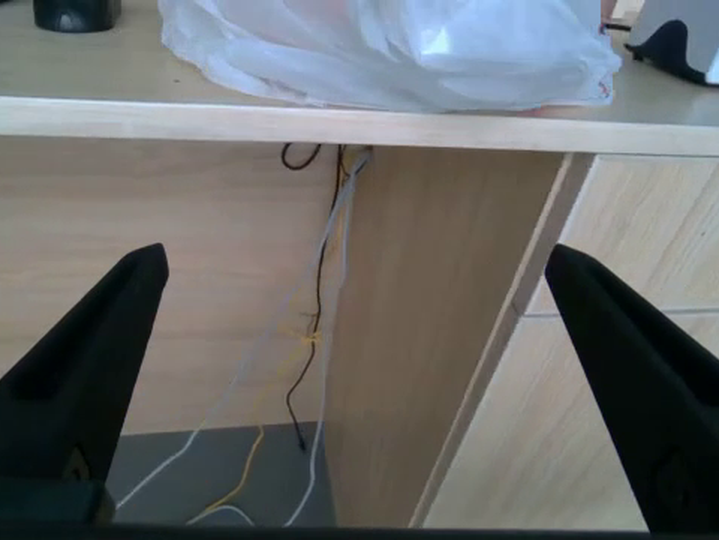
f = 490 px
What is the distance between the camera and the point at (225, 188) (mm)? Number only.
759
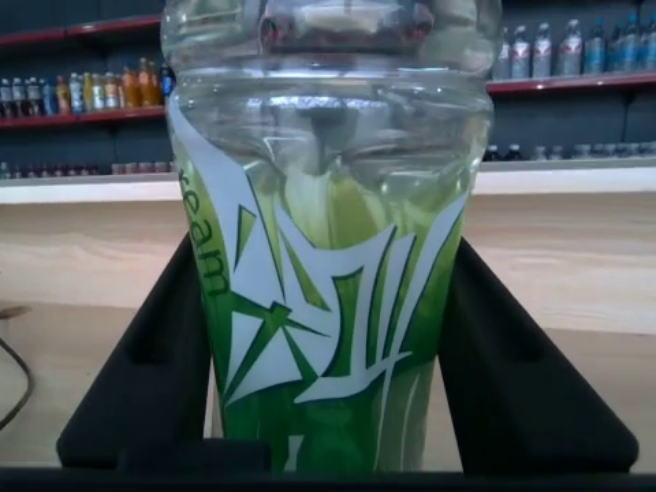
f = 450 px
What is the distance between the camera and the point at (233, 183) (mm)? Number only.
79
